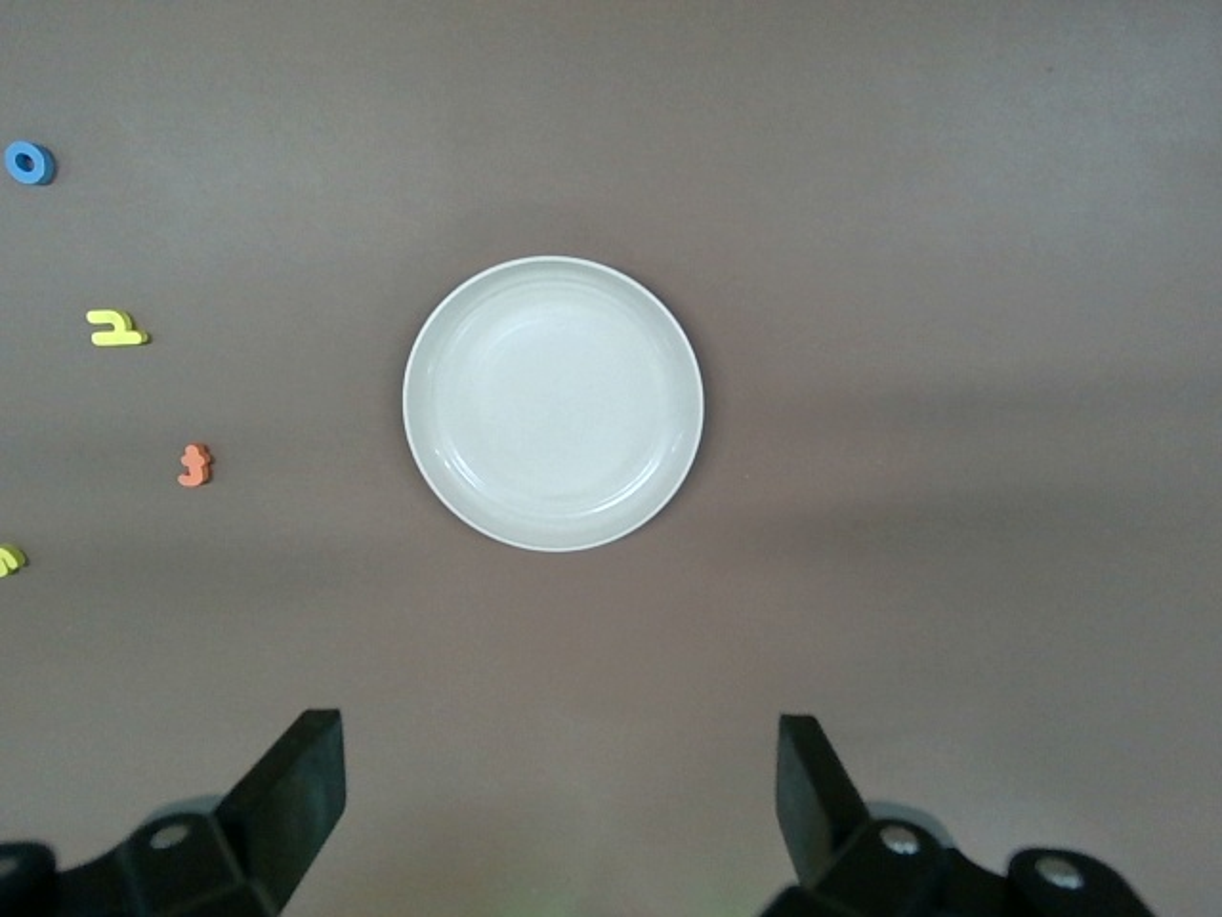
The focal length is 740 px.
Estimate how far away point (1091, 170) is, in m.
0.468
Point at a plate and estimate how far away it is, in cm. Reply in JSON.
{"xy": [554, 392], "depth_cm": 50.4}
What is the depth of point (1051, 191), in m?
0.472
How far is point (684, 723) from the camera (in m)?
0.579
